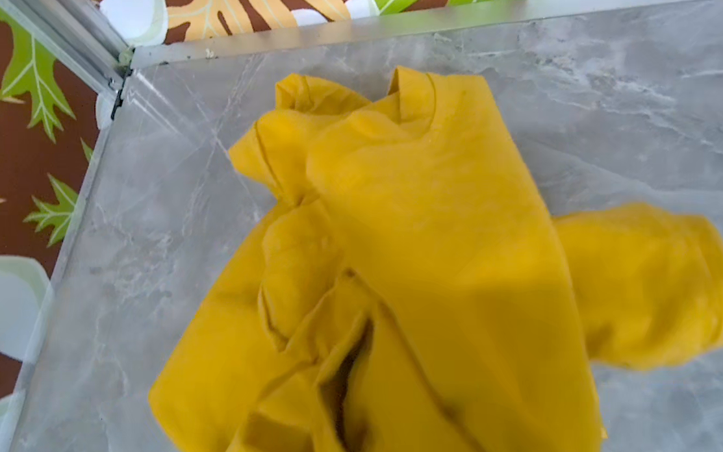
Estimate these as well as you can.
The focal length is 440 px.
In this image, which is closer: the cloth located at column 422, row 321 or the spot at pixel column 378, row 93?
The cloth located at column 422, row 321
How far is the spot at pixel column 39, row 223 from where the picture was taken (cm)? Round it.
36cm
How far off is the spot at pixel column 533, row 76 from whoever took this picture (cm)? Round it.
27cm
